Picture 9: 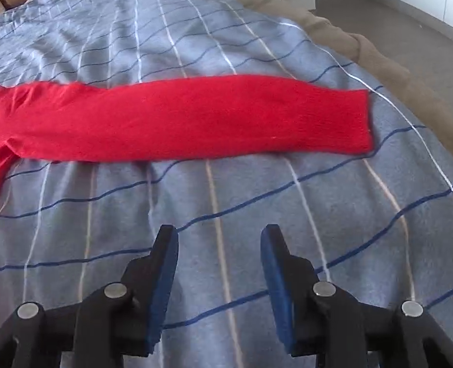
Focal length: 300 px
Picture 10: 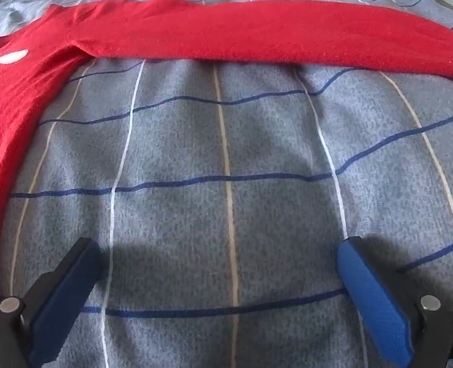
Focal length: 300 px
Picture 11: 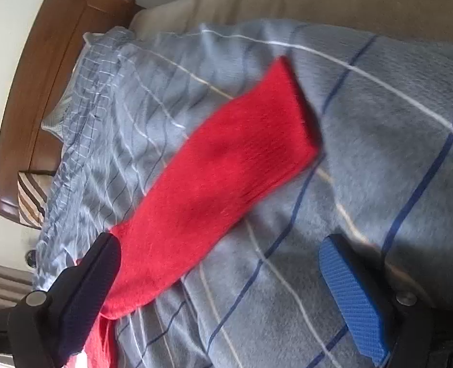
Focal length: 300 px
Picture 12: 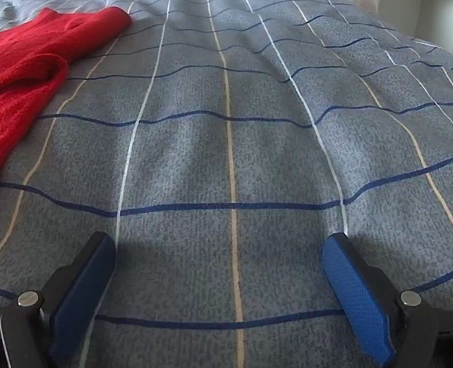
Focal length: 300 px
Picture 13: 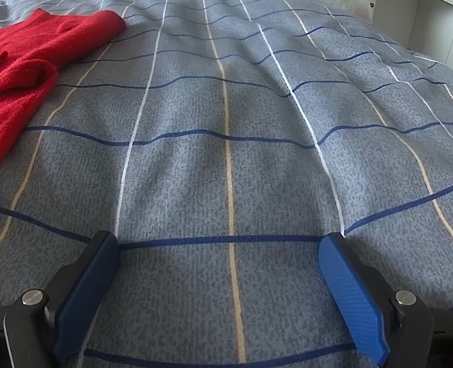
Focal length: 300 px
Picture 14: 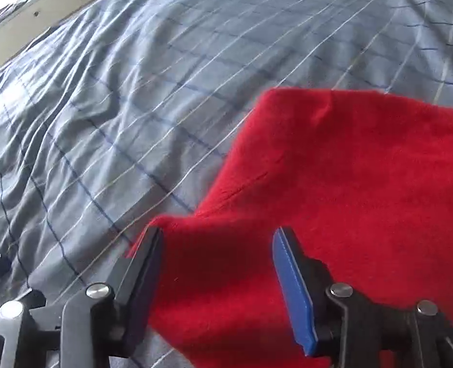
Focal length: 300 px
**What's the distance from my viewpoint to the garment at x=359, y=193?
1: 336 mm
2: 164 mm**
2

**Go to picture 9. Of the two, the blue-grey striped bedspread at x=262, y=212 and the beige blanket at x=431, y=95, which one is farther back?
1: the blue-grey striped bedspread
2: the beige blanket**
2

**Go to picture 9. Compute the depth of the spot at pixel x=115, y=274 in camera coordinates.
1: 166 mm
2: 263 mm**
1

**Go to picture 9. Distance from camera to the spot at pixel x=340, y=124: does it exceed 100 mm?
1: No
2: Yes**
2

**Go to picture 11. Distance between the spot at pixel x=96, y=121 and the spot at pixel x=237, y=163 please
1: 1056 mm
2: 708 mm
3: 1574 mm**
1

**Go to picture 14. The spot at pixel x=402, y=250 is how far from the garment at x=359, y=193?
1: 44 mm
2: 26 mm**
1

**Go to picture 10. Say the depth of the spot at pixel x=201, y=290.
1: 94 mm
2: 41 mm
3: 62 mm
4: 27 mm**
1

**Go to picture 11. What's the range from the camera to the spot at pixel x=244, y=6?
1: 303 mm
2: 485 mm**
1

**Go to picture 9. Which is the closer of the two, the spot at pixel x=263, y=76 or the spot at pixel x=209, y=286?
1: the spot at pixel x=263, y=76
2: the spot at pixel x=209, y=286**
2

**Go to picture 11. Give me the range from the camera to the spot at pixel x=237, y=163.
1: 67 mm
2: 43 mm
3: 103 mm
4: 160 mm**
4

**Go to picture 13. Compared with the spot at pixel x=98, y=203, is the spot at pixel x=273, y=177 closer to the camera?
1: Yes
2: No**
2

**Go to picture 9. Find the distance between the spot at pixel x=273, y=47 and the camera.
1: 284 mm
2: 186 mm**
1

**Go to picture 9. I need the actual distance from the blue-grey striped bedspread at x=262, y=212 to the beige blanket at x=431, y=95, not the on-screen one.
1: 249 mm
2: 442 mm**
1

